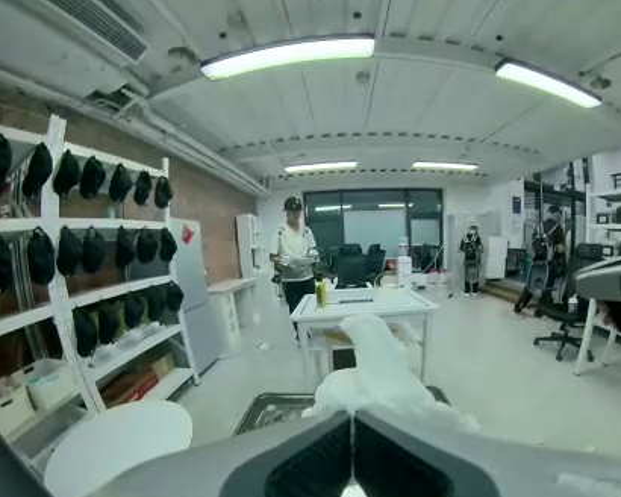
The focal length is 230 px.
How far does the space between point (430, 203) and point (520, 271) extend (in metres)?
2.922

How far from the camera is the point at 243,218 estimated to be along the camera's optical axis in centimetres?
457.8

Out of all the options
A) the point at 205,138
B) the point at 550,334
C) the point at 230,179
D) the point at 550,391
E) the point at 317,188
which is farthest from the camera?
the point at 317,188

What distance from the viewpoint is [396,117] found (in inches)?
115.32

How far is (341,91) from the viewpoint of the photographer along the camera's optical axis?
8.063ft

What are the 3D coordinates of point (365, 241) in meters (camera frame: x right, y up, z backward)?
(1.247, 0.175, -5.150)

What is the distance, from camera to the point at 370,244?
5.131 meters

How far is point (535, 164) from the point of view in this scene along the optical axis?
122.02 inches

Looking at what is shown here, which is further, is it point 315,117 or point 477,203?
point 477,203

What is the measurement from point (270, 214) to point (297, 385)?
427.5 cm

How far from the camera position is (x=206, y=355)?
2.171 meters

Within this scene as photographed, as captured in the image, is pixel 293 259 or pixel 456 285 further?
pixel 456 285

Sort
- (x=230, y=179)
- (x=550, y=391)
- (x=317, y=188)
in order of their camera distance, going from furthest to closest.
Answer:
(x=317, y=188) → (x=230, y=179) → (x=550, y=391)

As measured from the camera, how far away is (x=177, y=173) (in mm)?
2990

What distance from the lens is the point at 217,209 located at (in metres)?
3.964

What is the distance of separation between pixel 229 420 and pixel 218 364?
0.999 metres

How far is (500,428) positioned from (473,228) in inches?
190.31

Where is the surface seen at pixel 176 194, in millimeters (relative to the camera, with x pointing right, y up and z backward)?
(-1755, 749, -2929)

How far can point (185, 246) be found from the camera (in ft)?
6.990

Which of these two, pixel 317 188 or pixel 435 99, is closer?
pixel 435 99

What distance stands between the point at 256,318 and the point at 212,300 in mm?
1120

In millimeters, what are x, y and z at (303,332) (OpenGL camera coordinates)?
(-43, -442, -1158)

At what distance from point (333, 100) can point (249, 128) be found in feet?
4.126
